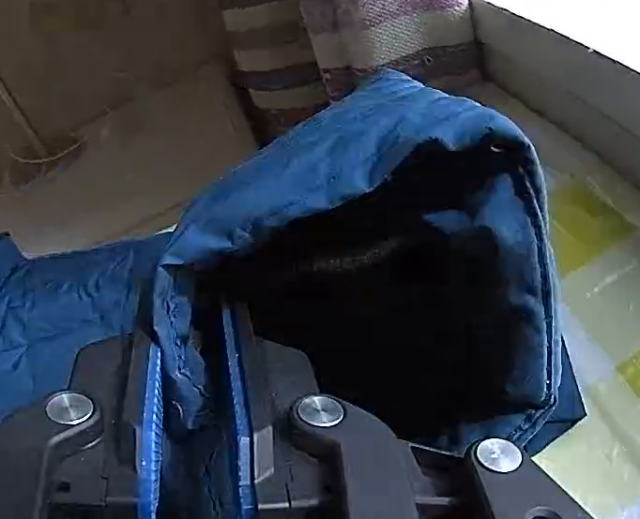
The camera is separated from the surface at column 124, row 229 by 28.1 inches.
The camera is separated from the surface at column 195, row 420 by 3.8 inches.
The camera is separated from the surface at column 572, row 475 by 7.8 inches.
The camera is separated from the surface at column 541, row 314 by 4.5 inches.
